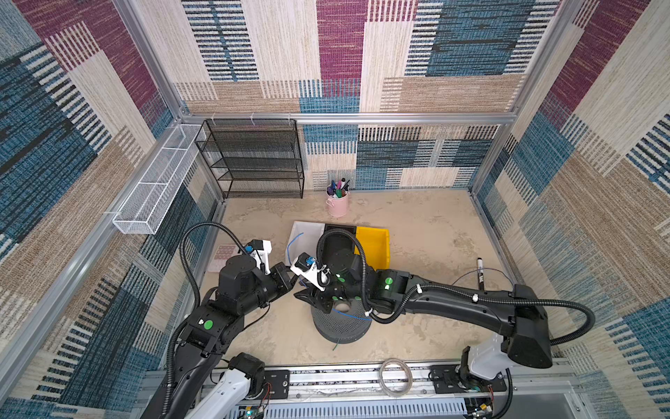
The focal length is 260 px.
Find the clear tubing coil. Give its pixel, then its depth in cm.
(392, 393), 70.8 cm
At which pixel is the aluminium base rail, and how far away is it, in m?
(407, 392), 0.725 m
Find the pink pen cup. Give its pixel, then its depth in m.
(337, 207), 1.095 m
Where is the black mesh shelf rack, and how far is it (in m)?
(250, 158), 1.128 m
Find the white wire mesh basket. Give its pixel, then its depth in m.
(143, 212), 0.712 m
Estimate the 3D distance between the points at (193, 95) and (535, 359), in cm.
115.4
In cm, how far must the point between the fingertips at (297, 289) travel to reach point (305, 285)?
2.3
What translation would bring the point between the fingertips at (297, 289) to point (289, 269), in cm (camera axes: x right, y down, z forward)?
-0.6, -6.9, -8.2
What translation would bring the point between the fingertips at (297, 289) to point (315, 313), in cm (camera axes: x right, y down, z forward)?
3.5, 10.7, 12.5
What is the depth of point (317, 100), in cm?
94.2
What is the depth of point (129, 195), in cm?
68.6
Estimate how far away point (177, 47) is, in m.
0.798
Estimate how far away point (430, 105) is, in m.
0.974
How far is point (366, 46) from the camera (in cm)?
80.7
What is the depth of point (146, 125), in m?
0.802
